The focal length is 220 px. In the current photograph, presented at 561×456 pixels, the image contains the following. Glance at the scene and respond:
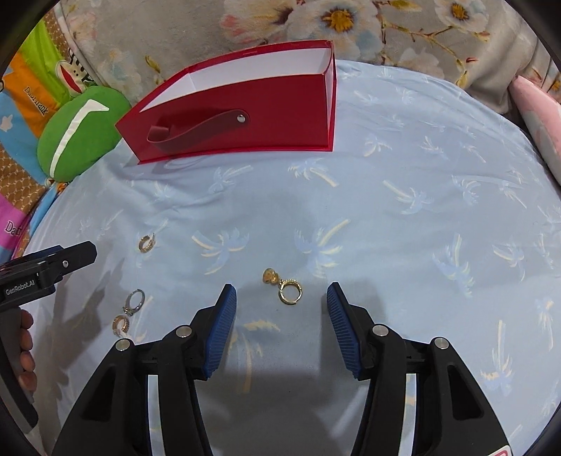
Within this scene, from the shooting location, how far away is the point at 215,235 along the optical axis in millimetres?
174

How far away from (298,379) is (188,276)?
107 millimetres

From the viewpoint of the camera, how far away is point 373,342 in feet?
0.236

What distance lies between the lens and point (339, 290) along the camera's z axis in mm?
109

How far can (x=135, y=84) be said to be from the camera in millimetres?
410

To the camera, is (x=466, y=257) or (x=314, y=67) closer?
(x=466, y=257)

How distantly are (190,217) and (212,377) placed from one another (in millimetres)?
141

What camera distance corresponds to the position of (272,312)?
0.128m

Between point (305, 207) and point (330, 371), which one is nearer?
point (330, 371)

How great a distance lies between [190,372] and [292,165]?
20.4 cm

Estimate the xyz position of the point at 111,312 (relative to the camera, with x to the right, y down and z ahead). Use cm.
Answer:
(-14.9, 6.7, 13.8)

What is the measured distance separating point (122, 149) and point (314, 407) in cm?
57.9

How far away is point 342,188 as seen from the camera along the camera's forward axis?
18.8cm

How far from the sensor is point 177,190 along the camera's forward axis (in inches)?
8.82

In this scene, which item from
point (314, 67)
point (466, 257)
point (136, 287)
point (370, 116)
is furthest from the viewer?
point (314, 67)

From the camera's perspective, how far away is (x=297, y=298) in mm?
130

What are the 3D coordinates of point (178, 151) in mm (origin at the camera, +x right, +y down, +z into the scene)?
(-151, -122, 275)

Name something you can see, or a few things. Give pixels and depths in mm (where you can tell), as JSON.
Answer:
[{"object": "silver ring", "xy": [135, 301]}, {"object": "gold drop earring", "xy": [286, 286], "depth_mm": 137}]
